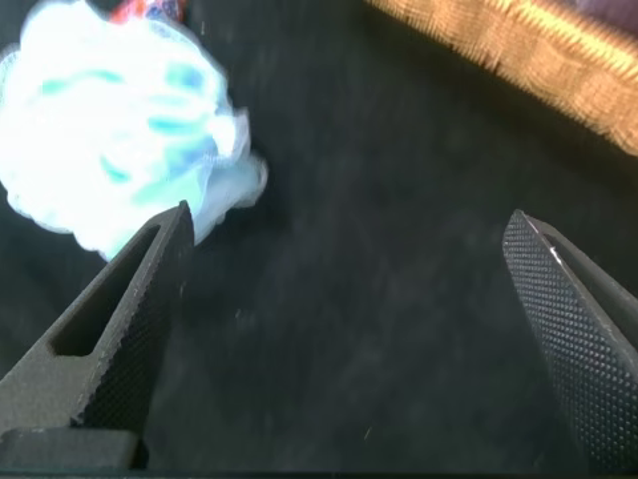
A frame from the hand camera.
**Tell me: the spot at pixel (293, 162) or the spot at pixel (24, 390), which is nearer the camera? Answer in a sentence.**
It's the spot at pixel (24, 390).

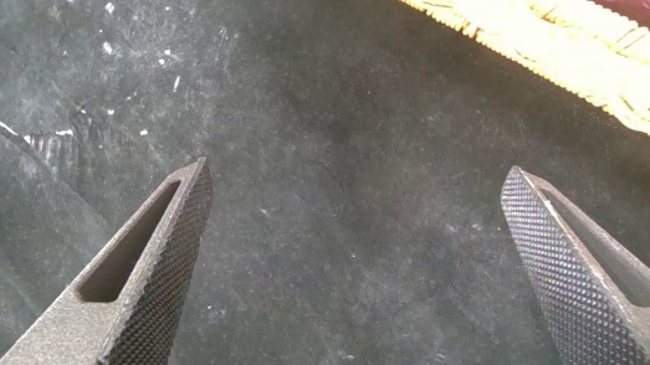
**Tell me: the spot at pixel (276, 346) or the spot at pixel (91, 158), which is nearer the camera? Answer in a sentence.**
It's the spot at pixel (276, 346).

